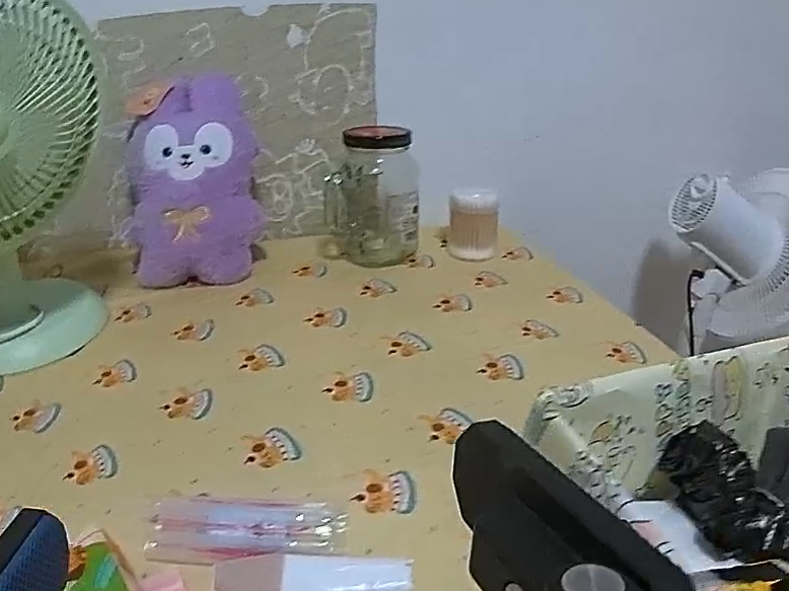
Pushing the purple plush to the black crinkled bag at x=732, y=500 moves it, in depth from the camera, closer
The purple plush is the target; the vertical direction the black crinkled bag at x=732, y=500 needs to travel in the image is up.
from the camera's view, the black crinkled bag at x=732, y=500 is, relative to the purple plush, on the right.
